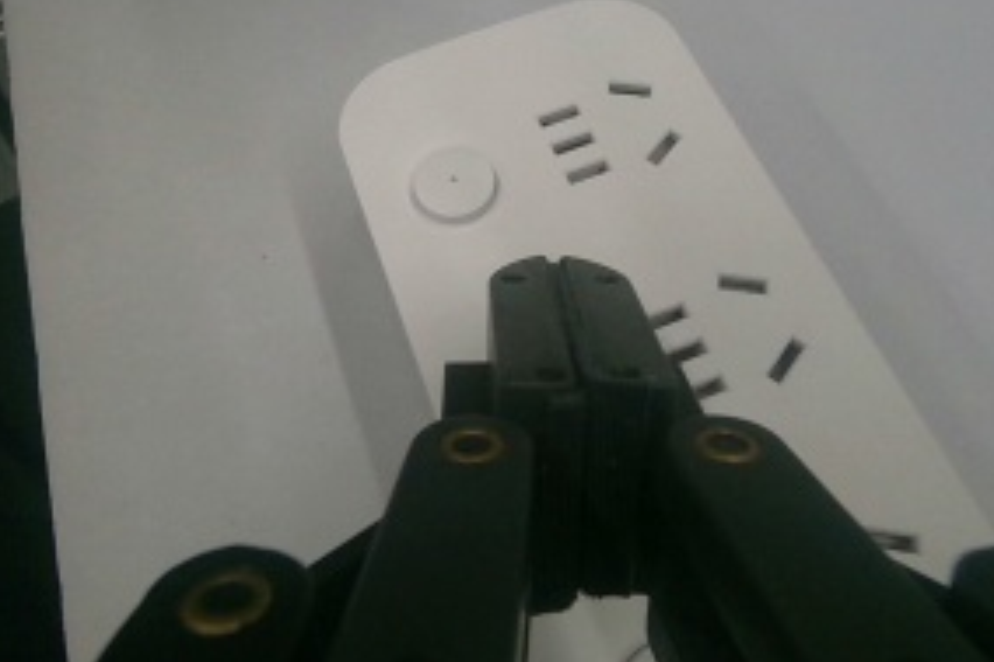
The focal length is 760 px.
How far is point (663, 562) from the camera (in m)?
0.071
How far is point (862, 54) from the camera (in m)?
0.180
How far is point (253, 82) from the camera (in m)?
0.187
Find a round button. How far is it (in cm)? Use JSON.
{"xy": [453, 180], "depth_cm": 13.3}
